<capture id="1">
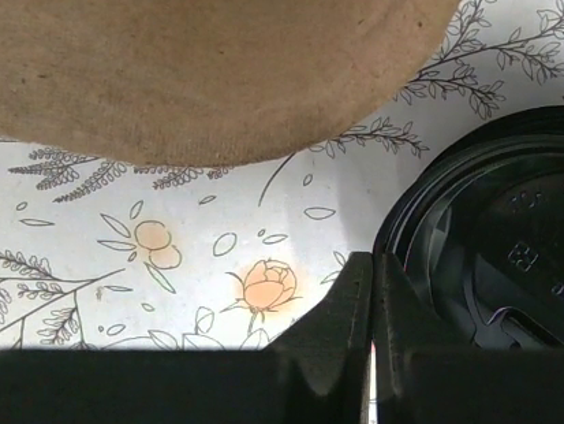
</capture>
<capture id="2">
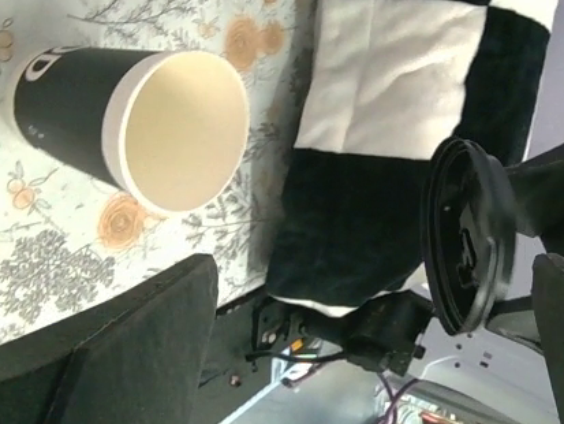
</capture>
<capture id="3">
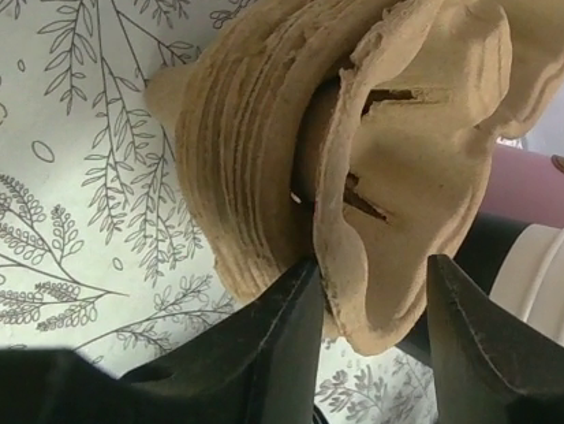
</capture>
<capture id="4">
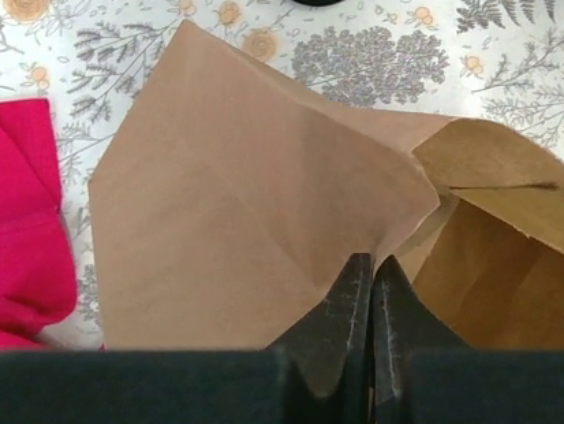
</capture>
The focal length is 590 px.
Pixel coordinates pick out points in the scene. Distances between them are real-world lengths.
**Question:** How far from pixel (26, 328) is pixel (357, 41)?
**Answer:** 35.8cm

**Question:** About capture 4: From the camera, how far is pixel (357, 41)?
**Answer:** 49.1cm

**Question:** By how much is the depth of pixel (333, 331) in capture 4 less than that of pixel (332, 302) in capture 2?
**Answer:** 47.7cm

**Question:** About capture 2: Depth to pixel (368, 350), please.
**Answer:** 59.7cm

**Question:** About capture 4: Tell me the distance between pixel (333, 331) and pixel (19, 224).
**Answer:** 47.7cm

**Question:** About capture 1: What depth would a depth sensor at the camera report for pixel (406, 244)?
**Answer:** 14.4cm

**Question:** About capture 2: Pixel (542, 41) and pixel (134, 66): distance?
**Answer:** 44.3cm

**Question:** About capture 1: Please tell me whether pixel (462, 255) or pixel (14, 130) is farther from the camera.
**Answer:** pixel (462, 255)

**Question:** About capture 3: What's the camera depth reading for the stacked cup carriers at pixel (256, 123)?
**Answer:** 13.2cm

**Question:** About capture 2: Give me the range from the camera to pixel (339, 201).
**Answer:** 53.5cm

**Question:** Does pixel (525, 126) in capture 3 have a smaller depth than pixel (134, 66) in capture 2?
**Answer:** yes

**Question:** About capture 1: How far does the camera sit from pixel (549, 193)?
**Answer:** 12.7cm

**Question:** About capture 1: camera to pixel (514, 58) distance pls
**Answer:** 15.2cm

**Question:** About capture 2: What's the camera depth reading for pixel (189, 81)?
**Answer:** 32.1cm

